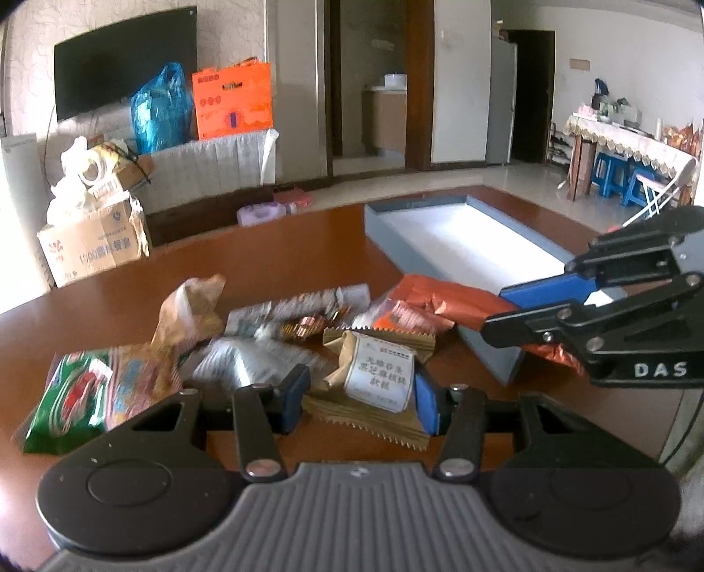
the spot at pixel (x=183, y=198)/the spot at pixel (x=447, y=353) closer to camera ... The spot at pixel (x=447, y=353)
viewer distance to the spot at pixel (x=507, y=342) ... 0.16 m
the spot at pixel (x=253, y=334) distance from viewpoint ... 0.26 m
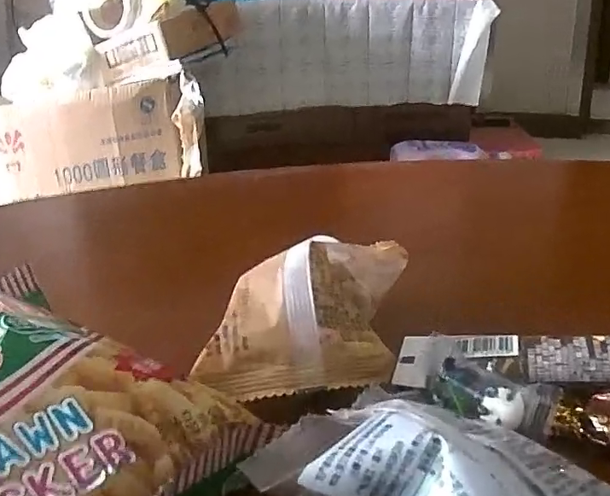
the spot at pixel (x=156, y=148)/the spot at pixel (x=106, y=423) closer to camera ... The spot at pixel (x=106, y=423)
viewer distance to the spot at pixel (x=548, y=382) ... 0.19 m
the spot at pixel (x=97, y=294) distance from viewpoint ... 0.31 m
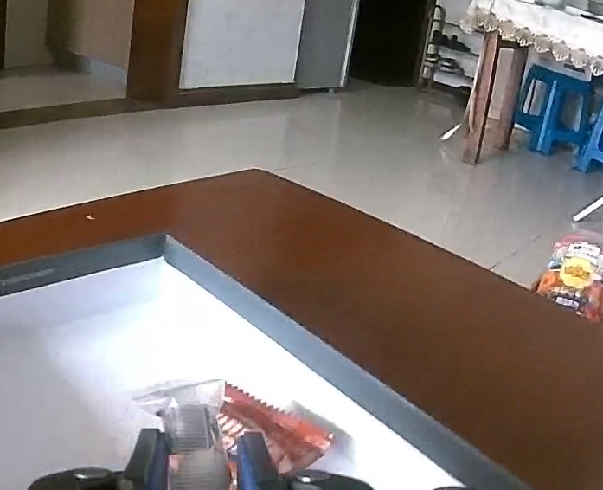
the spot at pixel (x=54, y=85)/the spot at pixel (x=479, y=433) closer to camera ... The spot at pixel (x=479, y=433)
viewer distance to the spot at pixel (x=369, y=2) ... 4.73 m
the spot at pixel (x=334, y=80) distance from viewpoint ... 3.77 m
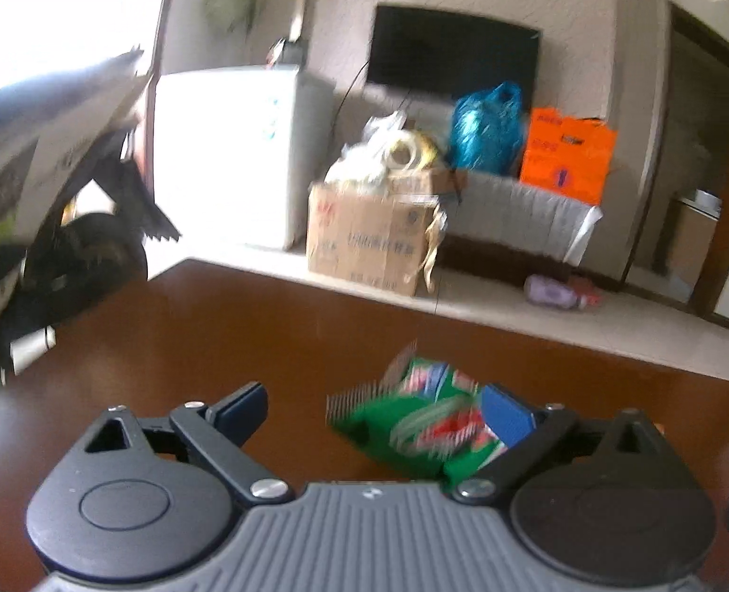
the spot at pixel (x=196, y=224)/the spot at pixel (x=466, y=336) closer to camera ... The spot at pixel (x=466, y=336)
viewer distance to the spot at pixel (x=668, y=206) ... 2.48 m
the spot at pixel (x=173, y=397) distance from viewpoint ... 0.24 m
